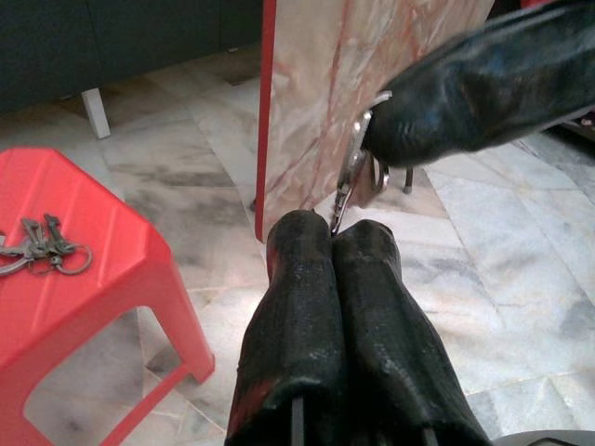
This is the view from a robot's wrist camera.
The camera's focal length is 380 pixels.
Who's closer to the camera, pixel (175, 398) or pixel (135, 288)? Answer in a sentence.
From the camera's viewpoint, the closer of pixel (175, 398) and pixel (135, 288) is pixel (135, 288).

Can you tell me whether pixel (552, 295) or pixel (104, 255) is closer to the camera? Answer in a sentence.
In this photo, of pixel (552, 295) and pixel (104, 255), the one closer to the camera is pixel (104, 255).

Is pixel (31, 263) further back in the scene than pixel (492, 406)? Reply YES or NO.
NO

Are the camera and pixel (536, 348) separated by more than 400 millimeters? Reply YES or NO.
YES

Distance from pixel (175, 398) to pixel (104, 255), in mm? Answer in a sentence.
As the crow flies, pixel (104, 255) to pixel (175, 398) is 436 millimeters.

